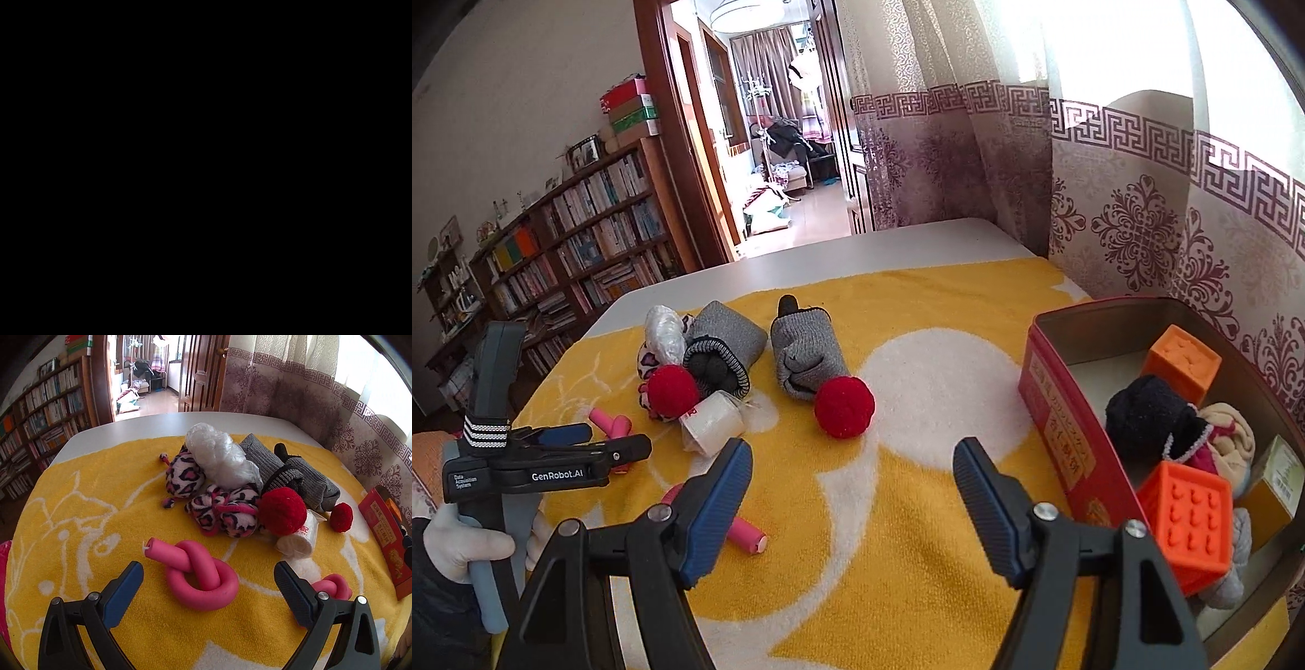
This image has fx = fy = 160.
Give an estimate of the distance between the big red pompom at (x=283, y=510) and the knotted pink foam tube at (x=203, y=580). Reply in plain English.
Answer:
Best guess: 8 cm.
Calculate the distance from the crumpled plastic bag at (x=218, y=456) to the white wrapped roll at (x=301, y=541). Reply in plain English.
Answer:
About 10 cm, straight-line.
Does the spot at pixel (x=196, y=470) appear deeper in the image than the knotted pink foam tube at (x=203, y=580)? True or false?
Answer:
true
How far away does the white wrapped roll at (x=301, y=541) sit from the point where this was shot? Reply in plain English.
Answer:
Maybe 12 cm.
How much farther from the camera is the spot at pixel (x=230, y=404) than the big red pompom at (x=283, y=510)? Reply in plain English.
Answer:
The spot at pixel (x=230, y=404) is 52 cm farther back.
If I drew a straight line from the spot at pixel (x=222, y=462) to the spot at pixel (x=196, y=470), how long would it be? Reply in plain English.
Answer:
Looks like 3 cm.
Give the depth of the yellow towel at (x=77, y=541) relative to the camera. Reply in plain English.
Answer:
That's 13 cm.
